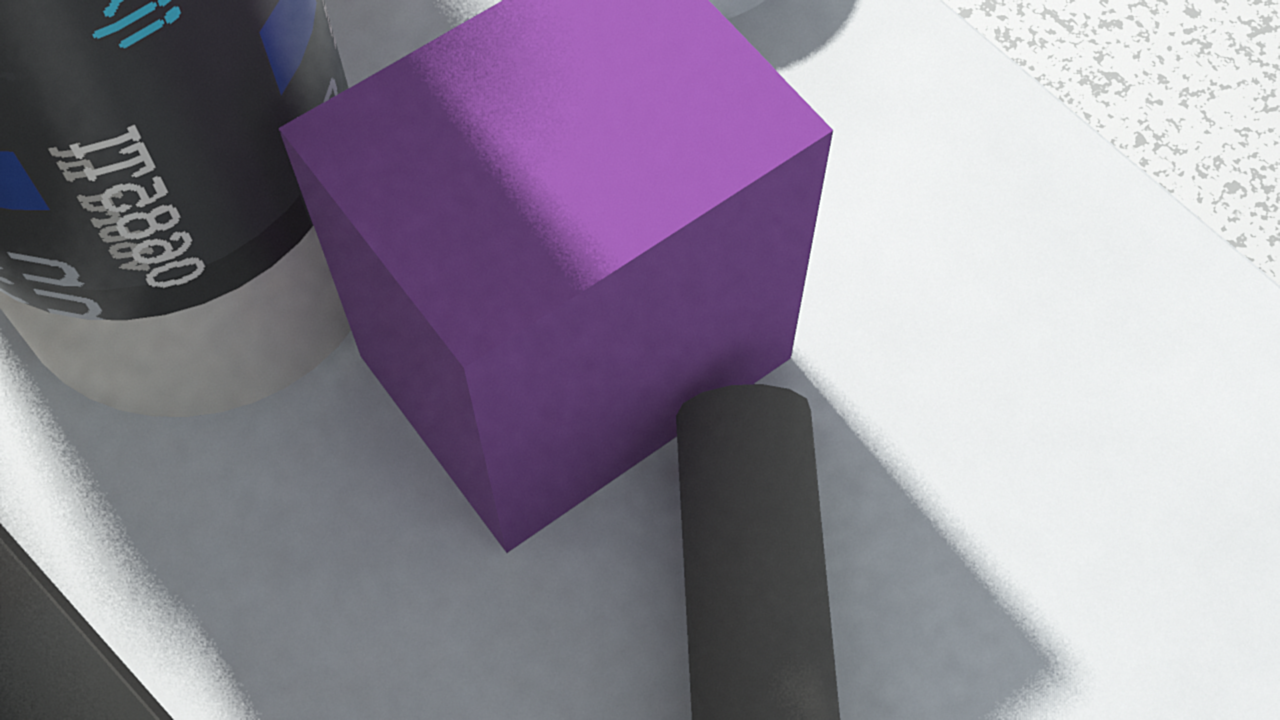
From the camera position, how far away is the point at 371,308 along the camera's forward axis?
265mm

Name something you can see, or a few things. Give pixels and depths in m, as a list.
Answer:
- block [564,235]: 0.233 m

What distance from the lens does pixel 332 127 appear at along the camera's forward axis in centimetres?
24.2

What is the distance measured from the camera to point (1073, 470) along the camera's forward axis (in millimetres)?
300

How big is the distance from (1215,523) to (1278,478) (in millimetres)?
16

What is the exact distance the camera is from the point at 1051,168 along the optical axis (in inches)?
13.03

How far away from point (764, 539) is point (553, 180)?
0.240 feet

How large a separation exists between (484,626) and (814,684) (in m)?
0.064

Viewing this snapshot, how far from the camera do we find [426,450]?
0.302 metres

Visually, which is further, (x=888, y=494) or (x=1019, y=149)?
(x=1019, y=149)

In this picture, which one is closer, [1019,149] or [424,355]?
[424,355]

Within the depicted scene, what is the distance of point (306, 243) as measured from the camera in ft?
0.916

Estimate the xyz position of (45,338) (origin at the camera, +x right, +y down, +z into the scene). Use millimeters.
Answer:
(-107, -4, 284)

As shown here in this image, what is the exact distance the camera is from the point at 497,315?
0.227 metres

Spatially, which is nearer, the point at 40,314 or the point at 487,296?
the point at 487,296

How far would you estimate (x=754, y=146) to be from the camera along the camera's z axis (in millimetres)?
240

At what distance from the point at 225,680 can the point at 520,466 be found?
0.069 metres

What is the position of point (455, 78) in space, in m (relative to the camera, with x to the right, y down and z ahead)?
(-0.029, -0.044, 0.246)
